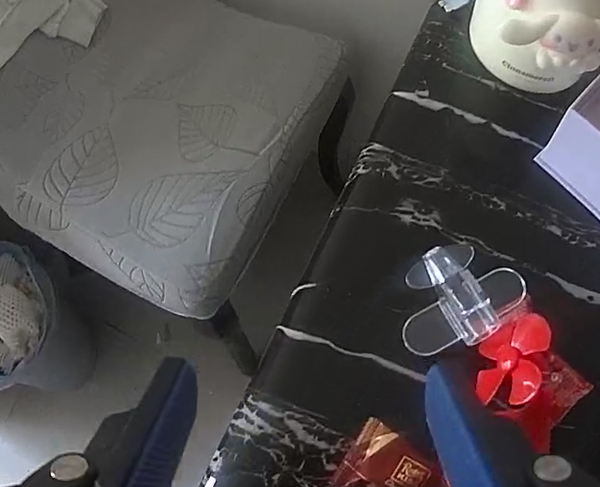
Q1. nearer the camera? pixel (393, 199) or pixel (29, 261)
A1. pixel (393, 199)

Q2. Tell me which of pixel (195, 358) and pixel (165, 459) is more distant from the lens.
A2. pixel (195, 358)

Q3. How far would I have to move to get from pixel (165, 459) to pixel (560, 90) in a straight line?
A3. 35.1 cm

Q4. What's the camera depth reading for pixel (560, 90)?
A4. 32.5 cm

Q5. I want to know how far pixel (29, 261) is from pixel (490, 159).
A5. 75.3 cm

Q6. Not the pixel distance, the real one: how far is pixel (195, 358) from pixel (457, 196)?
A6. 80.4 cm

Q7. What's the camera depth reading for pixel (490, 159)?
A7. 31.8 cm

